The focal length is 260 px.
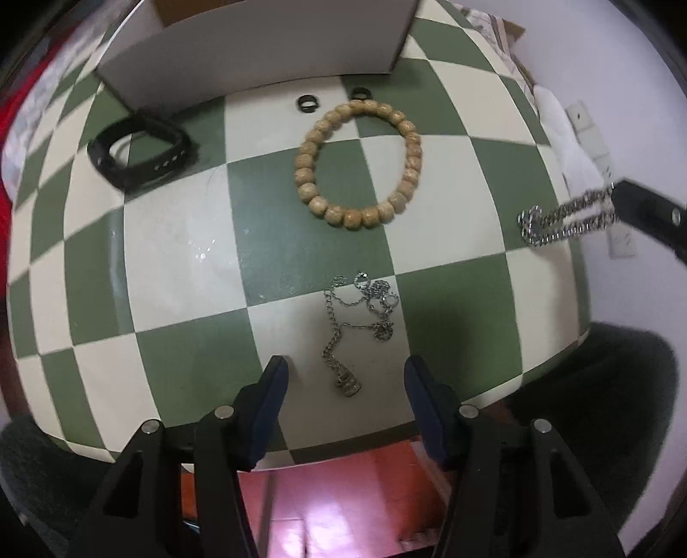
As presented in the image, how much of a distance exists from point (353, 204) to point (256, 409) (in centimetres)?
10.7

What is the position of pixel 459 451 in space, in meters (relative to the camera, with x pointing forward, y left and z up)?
(0.062, -0.034, -0.047)

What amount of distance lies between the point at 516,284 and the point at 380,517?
2.697 ft

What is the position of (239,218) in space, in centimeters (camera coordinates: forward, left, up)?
(12.7, 5.6, 3.8)

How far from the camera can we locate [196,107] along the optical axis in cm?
12.2

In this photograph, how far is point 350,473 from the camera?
572 millimetres

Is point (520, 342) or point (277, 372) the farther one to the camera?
point (520, 342)

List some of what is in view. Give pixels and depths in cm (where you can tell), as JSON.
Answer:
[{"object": "checkered bench", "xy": [172, 257], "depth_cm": 12.3}, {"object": "thin chain", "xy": [332, 313]}, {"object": "chunky chain bracelet", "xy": [566, 215]}]

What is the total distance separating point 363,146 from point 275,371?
12.7 cm

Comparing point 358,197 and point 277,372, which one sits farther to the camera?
point 358,197

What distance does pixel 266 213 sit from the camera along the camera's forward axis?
0.422 feet

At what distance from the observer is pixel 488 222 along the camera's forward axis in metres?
0.141

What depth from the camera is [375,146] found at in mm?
135

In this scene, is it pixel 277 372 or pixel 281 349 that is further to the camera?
pixel 281 349

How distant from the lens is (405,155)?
136 millimetres

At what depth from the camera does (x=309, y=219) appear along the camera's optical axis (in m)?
0.131

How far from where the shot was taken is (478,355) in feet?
0.458

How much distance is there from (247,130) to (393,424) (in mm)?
191
